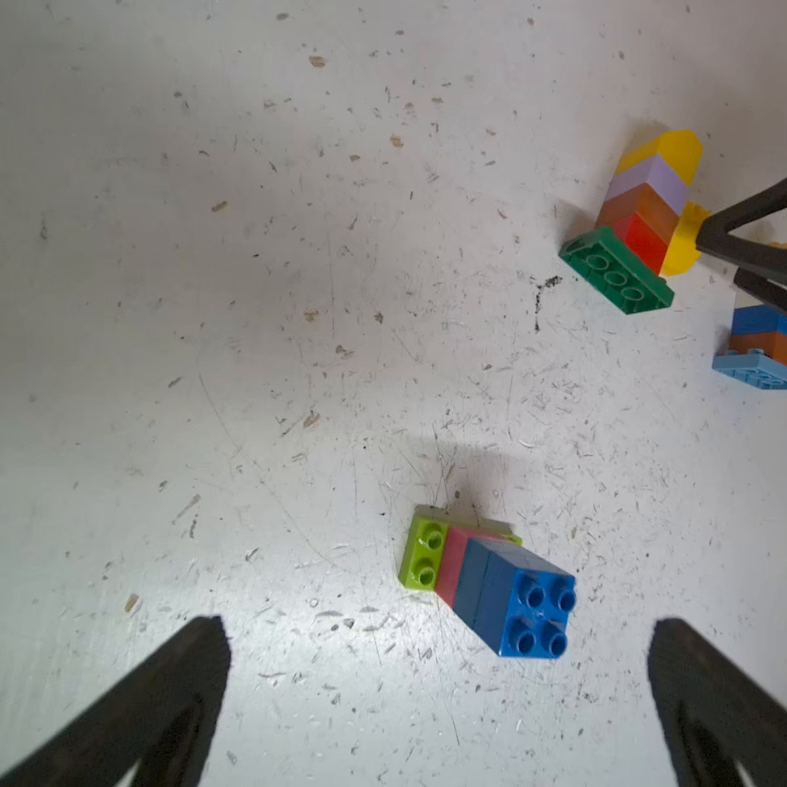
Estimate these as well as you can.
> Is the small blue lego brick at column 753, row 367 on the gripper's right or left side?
Right
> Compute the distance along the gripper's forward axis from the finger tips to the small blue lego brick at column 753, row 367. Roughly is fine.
Approximately 0.21 metres
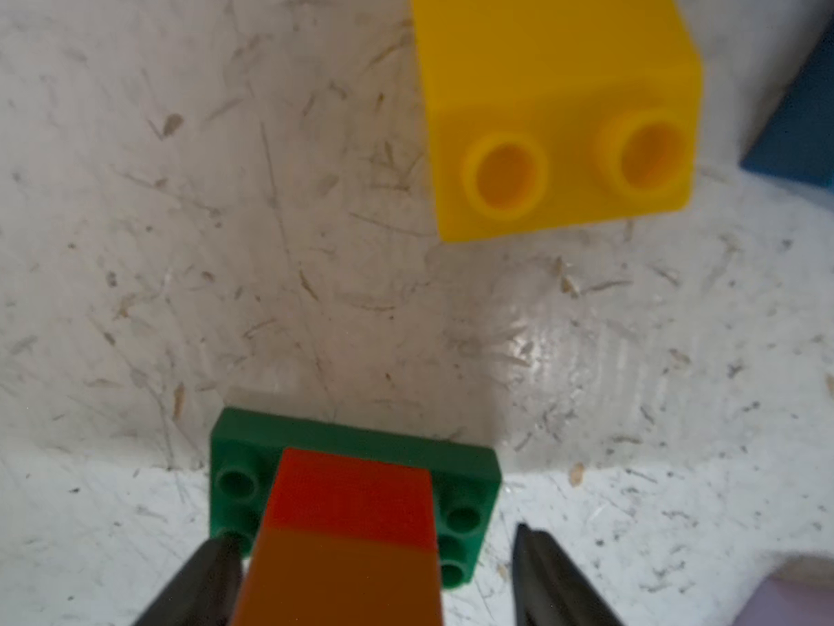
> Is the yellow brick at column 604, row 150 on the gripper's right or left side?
Right
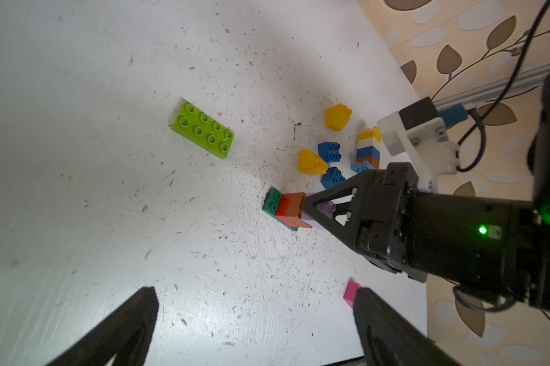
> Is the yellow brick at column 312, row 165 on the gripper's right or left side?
Right
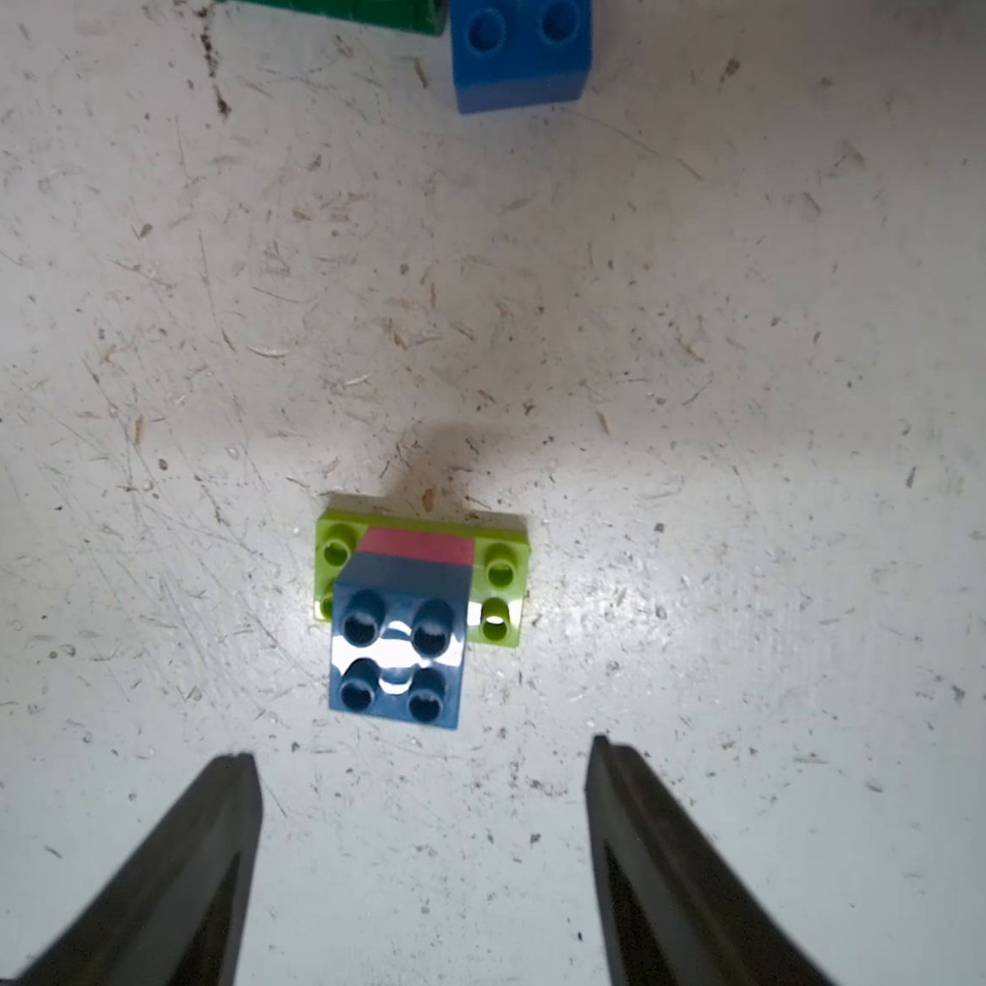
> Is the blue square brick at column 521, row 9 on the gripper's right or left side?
Right
